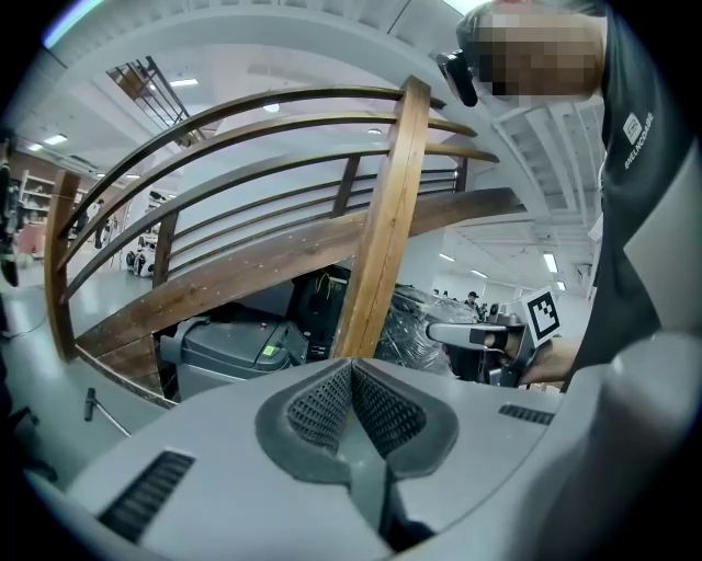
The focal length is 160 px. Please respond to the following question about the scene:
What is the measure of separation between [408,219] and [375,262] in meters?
0.24

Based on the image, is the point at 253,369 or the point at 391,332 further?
the point at 391,332

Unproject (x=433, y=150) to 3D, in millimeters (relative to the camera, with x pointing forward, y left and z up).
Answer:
(773, -491, 767)

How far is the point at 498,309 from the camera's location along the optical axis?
0.23 meters

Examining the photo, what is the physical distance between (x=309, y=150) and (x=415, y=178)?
0.48 m

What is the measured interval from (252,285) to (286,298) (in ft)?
2.52

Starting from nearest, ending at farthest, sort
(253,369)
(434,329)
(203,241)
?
(434,329) < (253,369) < (203,241)

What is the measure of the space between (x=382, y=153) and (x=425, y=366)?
51.54 inches

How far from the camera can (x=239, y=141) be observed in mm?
502

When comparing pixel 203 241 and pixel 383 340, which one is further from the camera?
pixel 203 241

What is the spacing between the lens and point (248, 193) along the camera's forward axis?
68.45 inches

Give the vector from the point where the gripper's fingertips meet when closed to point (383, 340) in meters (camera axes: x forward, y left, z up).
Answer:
(1.111, -0.242, -0.419)

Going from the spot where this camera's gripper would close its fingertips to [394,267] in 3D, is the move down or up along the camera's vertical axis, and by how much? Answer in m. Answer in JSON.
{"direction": "up", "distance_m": 0.102}

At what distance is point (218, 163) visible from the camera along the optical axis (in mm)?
1575

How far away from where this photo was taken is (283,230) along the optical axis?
192.3 centimetres

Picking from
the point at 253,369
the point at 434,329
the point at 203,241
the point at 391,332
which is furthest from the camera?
the point at 203,241

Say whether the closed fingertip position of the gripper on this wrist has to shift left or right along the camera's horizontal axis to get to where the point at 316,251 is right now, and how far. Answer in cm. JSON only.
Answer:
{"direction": "left", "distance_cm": 16.5}

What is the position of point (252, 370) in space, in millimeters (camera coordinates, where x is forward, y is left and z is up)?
(548, 388, -363)

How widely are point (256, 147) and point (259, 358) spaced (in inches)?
101.25

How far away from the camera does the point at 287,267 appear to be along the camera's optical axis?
0.71 metres

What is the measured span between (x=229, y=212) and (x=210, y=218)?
0.921 feet

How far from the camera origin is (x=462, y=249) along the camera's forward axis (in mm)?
3552

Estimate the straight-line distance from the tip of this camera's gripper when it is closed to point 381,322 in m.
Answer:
0.61

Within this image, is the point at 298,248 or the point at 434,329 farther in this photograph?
the point at 298,248

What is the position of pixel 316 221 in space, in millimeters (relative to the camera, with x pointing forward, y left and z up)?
(2027, 442, 740)

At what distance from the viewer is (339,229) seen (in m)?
0.75

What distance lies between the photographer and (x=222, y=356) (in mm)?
524
